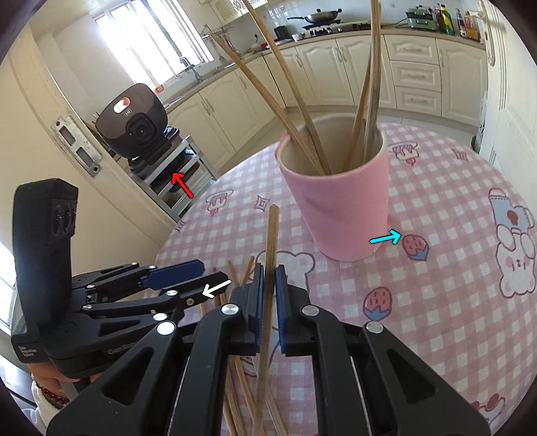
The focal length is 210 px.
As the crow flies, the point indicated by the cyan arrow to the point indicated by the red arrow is 0.866 m.
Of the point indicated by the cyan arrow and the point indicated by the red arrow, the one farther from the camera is the point indicated by the red arrow.
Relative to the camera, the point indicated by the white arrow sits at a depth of 0.129 m.
